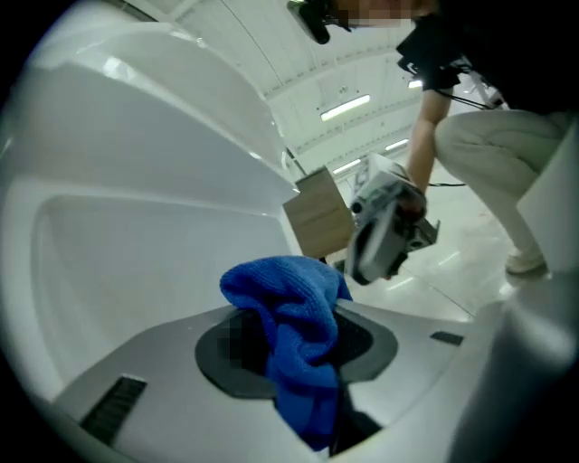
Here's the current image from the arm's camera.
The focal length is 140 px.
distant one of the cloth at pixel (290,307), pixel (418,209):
pixel (418,209)
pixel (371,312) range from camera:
6.6cm
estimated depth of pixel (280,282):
7.5cm
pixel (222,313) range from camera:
7.1cm
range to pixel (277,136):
13.5cm
